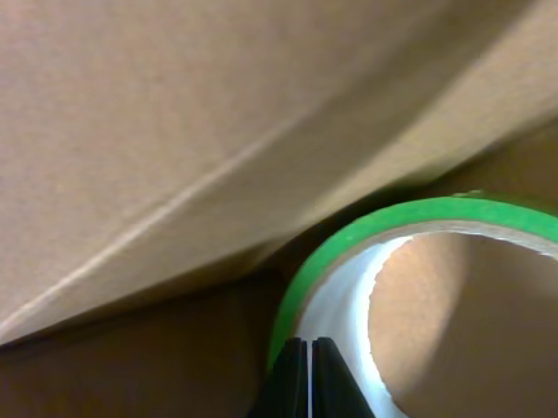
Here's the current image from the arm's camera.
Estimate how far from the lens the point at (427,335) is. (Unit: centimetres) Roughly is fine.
13cm or so.
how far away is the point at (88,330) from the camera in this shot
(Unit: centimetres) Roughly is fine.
Around 10cm.
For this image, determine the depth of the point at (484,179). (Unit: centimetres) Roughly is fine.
That's 12cm.
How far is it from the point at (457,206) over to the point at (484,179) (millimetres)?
They're about 49mm apart.
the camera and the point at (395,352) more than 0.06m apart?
Yep.
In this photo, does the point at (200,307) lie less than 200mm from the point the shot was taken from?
Yep.
